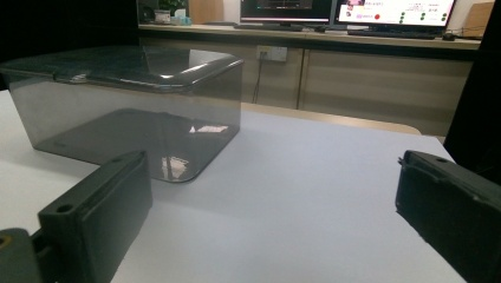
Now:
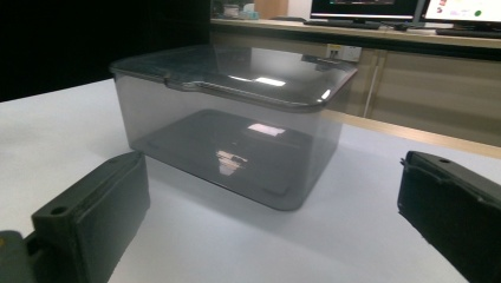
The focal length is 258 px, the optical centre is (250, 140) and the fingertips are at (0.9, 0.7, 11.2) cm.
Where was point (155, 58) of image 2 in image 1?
[50, 58]
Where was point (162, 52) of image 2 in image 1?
[63, 53]
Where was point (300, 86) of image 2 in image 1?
[178, 71]
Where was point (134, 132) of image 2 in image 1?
[35, 132]
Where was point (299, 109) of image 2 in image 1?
[173, 89]
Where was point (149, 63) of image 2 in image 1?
[42, 62]
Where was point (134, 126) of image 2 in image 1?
[34, 126]
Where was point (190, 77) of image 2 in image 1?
[78, 71]
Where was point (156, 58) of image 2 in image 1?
[51, 58]
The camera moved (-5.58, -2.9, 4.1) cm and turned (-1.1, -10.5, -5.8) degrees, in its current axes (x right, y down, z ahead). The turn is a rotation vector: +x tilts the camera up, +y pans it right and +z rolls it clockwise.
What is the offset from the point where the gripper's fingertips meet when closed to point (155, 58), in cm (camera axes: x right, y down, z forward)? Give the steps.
Match in image 1: (50, 58)
Lens distortion: small
Corrected for the turn = (50, 58) rotated by (1.1, 10.5, 5.8) degrees = (124, 46)
Disparity in x = 124 - 155 = -31 px
Pixels from centre = 124 - 250 = -126 px
Depth = (focal length × move right - pixels from centre × move ahead) / disparity = (258 × (-5.58) - (-126) × 4.1) / (-31) = (-1439.64 - (-516.6)) / (-31) = -923.04 / (-31) = 29.8 cm
Right of the camera = (x - centre x) × depth / focal length = (155 - 250) × 29.8 / 258 = -11.0 cm
Down from the camera = (y - centre y) × depth / focal length = (58 - 140) × 29.8 / 258 = -9.5 cm
From the fingertips = (right, down, depth) - fingertips = (-11.0, -9.5, 29.8) - (0.9, 0.7, 11.2) = (-11.9, -10.2, 18.6) cm
Would closing now pinch that exact spot? no
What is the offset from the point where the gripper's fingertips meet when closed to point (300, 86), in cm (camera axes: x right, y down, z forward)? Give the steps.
Match in image 1: (178, 71)
Lens distortion: small
Corrected for the turn = (178, 71) rotated by (1.1, 10.5, 5.8) degrees = (234, 63)
Disparity in x = 234 - 300 = -66 px
Pixels from centre = 234 - 250 = -16 px
Depth = (focal length × move right - pixels from centre × move ahead) / disparity = (258 × (-5.58) - (-16) × 4.1) / (-66) = (-1439.64 - (-65.6)) / (-66) = -1374.04 / (-66) = 20.8 cm
Right of the camera = (x - centre x) × depth / focal length = (300 - 250) × 20.8 / 258 = 4.0 cm
Down from the camera = (y - centre y) × depth / focal length = (86 - 140) × 20.8 / 258 = -4.4 cm
From the fingertips = (right, down, depth) - fingertips = (4.0, -4.4, 20.8) - (0.9, 0.7, 11.2) = (3.1, -5.1, 9.6) cm
Would closing now pinch that exact spot? no
